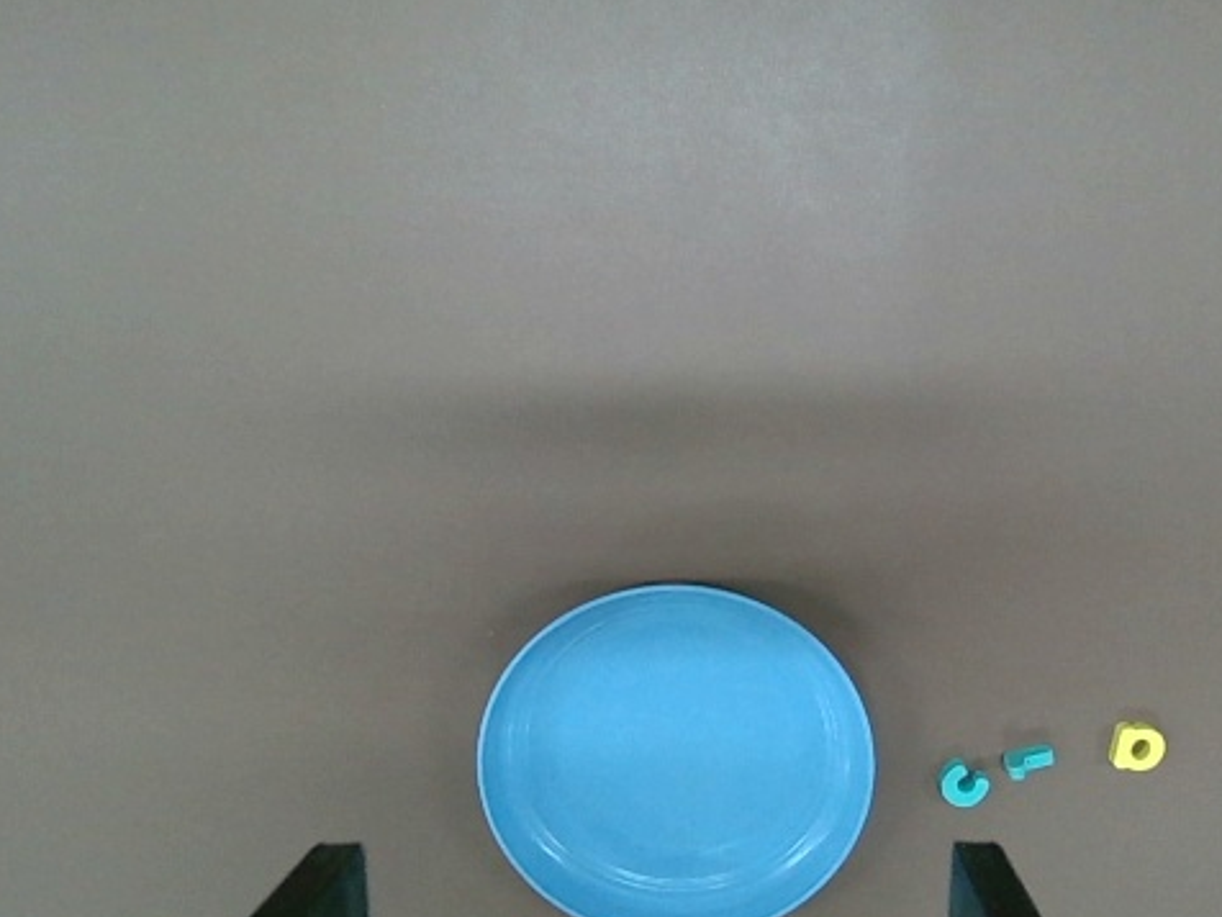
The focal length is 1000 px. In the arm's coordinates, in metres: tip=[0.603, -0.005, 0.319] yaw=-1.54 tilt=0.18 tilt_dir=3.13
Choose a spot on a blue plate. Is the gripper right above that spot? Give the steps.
Blue plate: at (673, 761)
Where the gripper would land: (706, 437)
Offset right in the image ≈ -0.021 m
Offset up in the image ≈ -0.169 m
Image right, in the arm's axes = (cos(yaw), sin(yaw)) = (cos(-1.54), sin(-1.54)) = (0.031, -1.000)
Image up, in the arm's axes = (-sin(yaw), cos(yaw)) = (1.000, 0.031)
Move = offset right · image right + offset up · image up = -0.021 · (0.031, -1.000) + (-0.169) · (1.000, 0.031) = (-0.170, 0.016) m
Target = tip + move = (0.603, -0.005) + (-0.170, 0.016) = (0.433, 0.011) m
Length of the move = √((-0.170)² + 0.016²) = 0.171 m
Lined up (within 0.02 m)? 0.171 ≥ 0.02, so no
